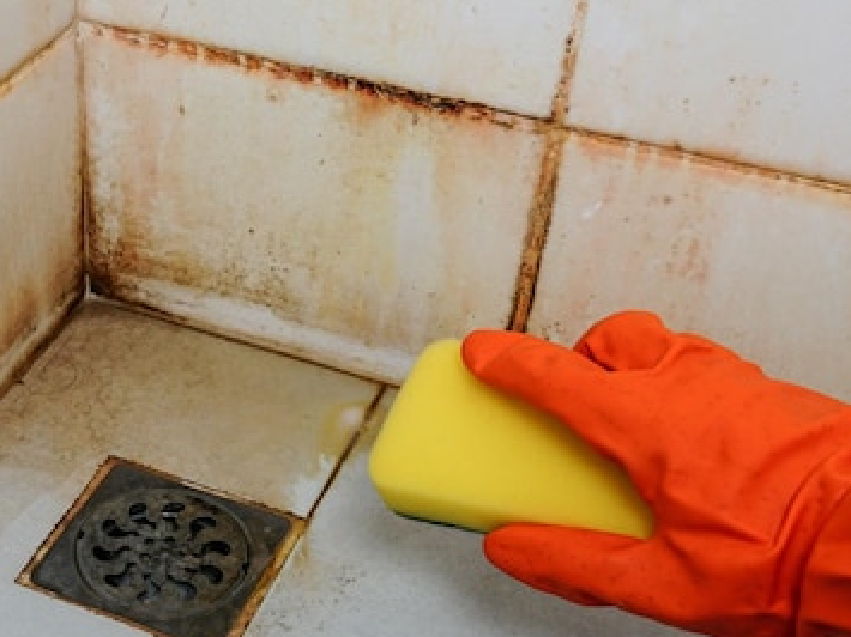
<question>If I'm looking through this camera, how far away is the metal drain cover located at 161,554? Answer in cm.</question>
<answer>Around 87.5cm.</answer>
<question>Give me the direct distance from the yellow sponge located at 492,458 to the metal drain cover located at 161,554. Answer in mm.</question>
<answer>Estimated: 148mm.</answer>
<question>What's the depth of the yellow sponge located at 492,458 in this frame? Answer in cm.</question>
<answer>Its depth is about 80.4cm.</answer>
